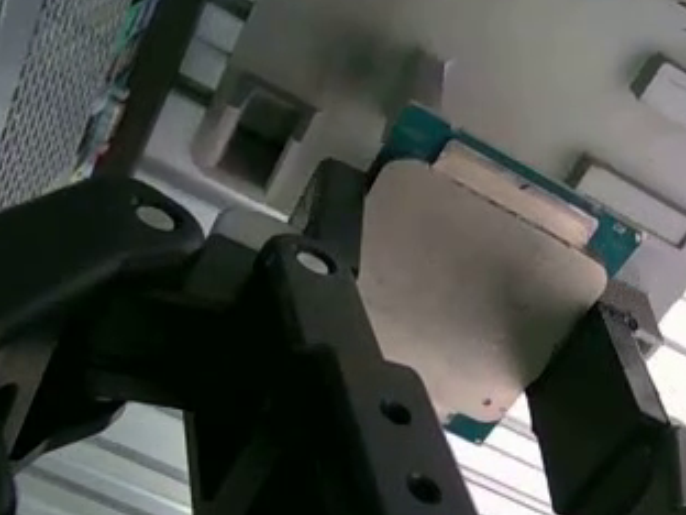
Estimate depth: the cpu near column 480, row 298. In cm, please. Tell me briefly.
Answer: 14.7 cm or so.
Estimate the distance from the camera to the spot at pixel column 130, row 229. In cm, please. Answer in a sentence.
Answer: It's about 10.4 cm away.
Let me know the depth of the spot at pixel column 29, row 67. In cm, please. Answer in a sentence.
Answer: It's about 22.2 cm away.
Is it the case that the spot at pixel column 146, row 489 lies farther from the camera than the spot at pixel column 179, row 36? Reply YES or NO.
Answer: YES
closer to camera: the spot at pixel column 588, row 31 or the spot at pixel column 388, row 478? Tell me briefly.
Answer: the spot at pixel column 388, row 478
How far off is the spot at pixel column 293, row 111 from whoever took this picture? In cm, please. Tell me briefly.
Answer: Looks like 34.9 cm.
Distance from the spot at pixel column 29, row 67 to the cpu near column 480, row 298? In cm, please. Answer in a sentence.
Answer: My estimate is 13.6 cm.
